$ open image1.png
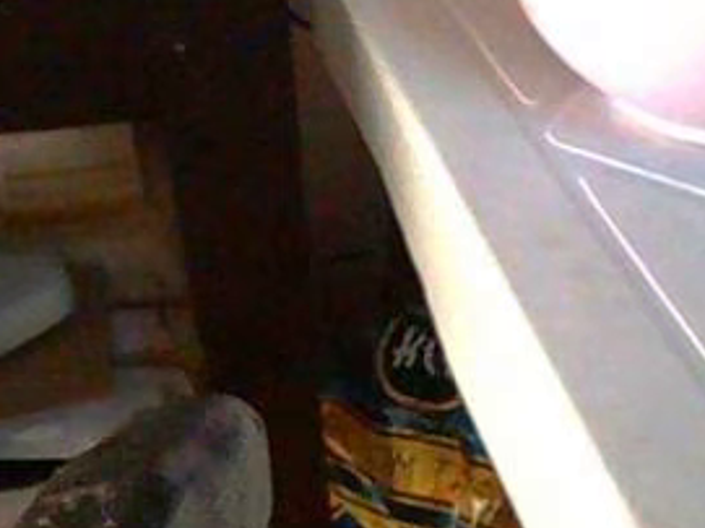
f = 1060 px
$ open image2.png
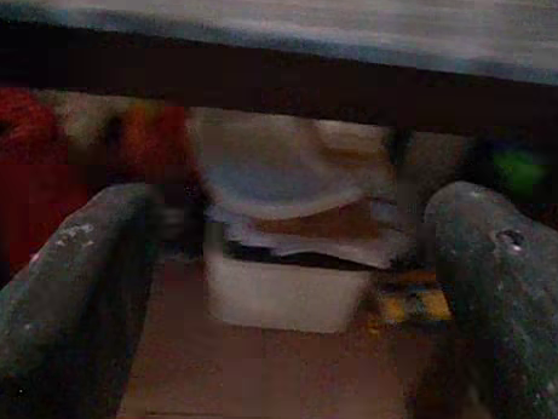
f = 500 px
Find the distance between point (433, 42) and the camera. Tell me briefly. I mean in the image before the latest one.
Approximately 12.8 inches.
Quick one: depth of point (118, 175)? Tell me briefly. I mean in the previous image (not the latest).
It's 37.7 inches away.
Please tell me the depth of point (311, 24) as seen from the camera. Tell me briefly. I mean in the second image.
The camera is 15.4 inches from point (311, 24).
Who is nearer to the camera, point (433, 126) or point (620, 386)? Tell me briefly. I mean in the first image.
Point (620, 386) is nearer the lens.
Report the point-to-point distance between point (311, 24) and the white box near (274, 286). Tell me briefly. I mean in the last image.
Just about 20.9 inches.
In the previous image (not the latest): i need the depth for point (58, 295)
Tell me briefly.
Depth: 34.8 inches.
